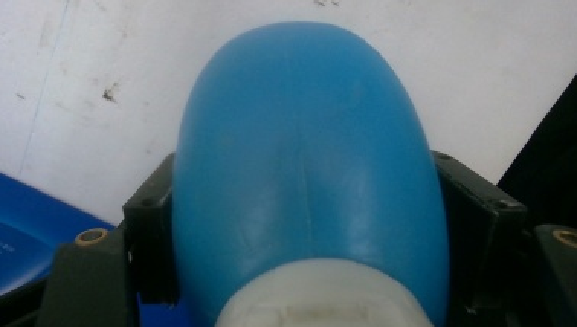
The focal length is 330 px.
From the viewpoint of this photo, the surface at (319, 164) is 69 millimetres away.
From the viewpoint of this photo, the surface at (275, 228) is 66 millimetres away.
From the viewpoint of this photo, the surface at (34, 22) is 194 millimetres away.
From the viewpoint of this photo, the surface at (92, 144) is 216 millimetres away.
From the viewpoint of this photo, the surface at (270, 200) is 68 millimetres away.
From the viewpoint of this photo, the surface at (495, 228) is 74 millimetres away.
